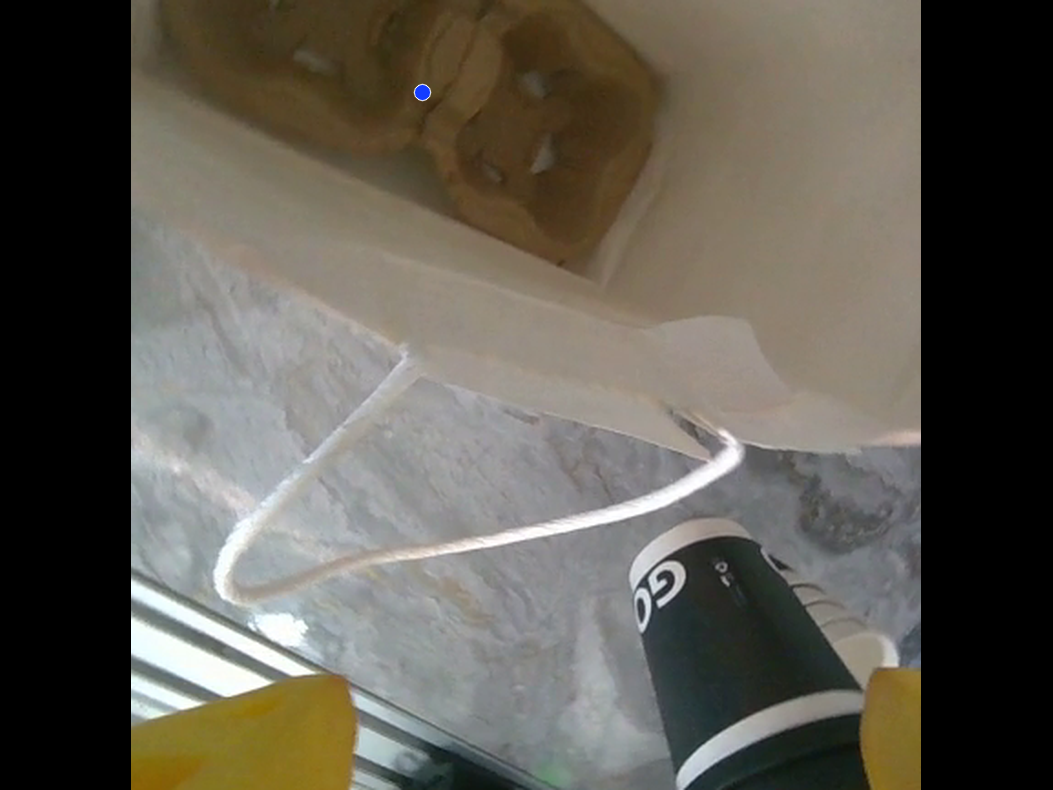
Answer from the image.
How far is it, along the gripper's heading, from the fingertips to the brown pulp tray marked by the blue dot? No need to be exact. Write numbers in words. two hundred sixty-four millimetres
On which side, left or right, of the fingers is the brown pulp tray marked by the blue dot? left
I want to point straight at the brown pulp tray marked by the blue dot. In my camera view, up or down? up
